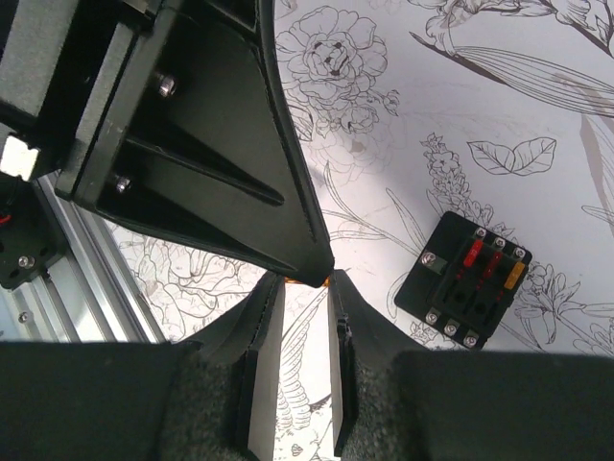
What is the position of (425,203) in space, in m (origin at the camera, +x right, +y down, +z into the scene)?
(0.092, -0.024, 0.301)

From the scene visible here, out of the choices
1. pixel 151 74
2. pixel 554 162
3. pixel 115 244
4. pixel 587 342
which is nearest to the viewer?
pixel 151 74

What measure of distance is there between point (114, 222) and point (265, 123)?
0.169 feet

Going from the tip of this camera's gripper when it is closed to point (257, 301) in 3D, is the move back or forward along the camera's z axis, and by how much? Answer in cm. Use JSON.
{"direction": "back", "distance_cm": 4.2}

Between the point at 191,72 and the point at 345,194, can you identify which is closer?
the point at 191,72

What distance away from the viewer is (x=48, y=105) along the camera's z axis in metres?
0.088

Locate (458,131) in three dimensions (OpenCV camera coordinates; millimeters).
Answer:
(122, -84, 309)

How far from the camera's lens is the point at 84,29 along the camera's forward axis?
0.085m

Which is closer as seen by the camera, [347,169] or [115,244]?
[347,169]

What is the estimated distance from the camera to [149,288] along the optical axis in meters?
0.329

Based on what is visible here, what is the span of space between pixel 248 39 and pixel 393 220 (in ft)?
0.732

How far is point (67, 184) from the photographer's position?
0.099 metres

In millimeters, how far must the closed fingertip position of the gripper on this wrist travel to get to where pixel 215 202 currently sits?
48

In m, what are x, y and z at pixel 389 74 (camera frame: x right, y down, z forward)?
(0.070, -0.140, 0.332)

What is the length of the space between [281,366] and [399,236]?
0.138 m

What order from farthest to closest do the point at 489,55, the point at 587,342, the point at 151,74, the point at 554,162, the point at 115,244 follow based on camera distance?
the point at 115,244 > the point at 489,55 > the point at 554,162 > the point at 587,342 > the point at 151,74

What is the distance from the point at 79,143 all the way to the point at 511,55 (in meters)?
0.342

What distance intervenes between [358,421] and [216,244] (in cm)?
7.5

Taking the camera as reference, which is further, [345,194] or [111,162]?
[345,194]

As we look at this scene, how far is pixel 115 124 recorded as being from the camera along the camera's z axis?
9.5 cm

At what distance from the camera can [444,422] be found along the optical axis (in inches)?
1.28

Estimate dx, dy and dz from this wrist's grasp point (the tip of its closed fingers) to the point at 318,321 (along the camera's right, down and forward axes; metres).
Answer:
(0.013, 0.051, 0.148)

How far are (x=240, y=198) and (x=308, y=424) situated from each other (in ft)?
0.738

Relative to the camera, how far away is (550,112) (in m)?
0.298

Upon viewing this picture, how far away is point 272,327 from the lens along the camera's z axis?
95 millimetres

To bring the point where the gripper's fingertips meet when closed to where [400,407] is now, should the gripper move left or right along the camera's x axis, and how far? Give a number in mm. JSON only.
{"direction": "right", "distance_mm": 17}

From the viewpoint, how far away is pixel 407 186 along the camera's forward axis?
30.7 cm
